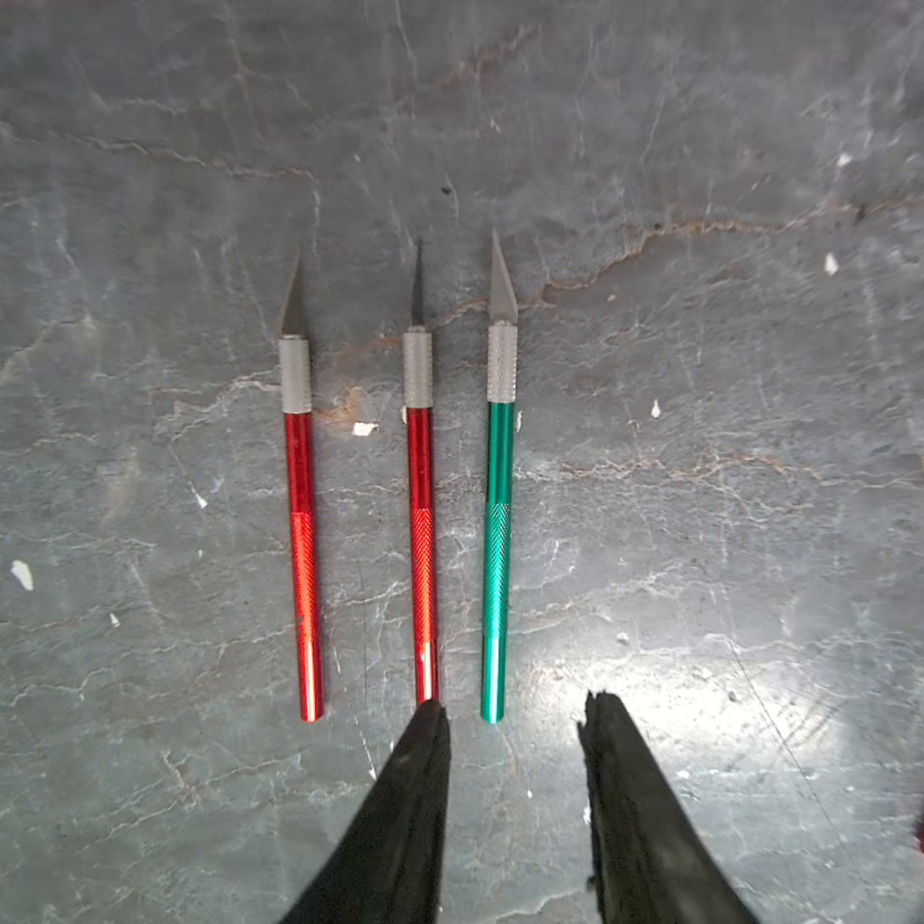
tool tip to the green carving knife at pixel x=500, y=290 ... 102 mm
